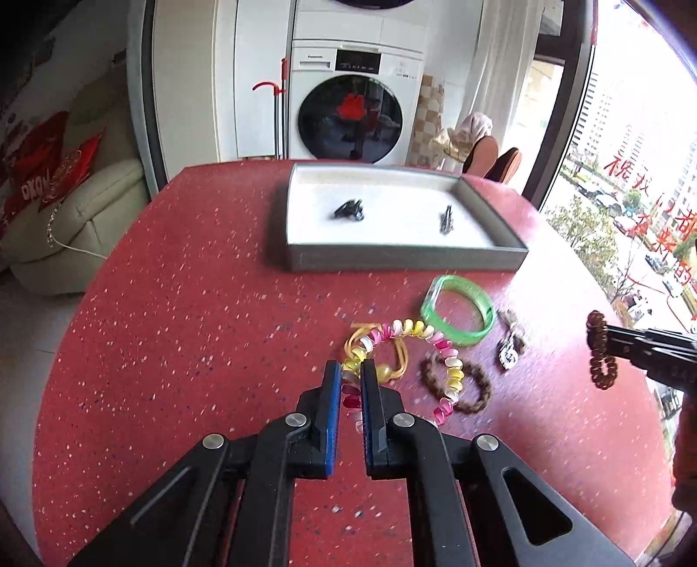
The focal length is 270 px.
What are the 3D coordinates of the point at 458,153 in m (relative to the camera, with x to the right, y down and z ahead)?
(0.450, -0.605, 0.946)

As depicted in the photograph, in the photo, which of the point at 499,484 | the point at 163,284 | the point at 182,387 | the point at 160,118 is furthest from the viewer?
the point at 160,118

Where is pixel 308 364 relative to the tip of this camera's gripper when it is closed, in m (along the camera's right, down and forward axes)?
(-0.033, 0.016, 0.069)

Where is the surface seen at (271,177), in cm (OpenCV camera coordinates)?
(-13.7, -20.6, 41.0)

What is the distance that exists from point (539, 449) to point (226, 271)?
1.112 ft

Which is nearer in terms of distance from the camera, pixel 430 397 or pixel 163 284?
pixel 430 397

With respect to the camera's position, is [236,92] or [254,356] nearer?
[254,356]

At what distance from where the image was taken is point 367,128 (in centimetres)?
109.3

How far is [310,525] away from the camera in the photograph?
12.1 cm

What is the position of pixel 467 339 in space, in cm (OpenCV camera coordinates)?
(10.1, 3.6, 21.7)

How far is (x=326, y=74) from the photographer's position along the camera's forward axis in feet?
2.862

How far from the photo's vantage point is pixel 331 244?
240 mm

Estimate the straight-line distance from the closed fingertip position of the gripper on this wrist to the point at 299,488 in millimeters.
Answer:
92

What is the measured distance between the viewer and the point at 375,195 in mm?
385

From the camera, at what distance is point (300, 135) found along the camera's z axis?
1.094m

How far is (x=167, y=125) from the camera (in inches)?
27.35

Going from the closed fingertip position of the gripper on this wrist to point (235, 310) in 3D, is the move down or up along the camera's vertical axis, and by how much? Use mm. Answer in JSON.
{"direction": "up", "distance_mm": 24}

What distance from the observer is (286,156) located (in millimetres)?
1169

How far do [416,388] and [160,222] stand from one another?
15.55 inches

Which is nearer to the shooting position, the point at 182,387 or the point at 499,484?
the point at 499,484

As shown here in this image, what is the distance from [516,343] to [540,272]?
16.4 cm

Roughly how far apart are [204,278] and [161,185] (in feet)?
3.418

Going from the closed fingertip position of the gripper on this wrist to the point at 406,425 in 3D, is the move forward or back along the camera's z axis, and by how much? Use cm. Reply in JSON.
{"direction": "back", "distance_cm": 5.6}

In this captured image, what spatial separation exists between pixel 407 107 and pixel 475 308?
1.209m

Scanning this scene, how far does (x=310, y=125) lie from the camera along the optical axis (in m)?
1.058

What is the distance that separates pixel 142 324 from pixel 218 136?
953 mm

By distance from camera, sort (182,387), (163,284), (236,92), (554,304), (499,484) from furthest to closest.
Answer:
(236,92) > (554,304) > (163,284) > (182,387) > (499,484)
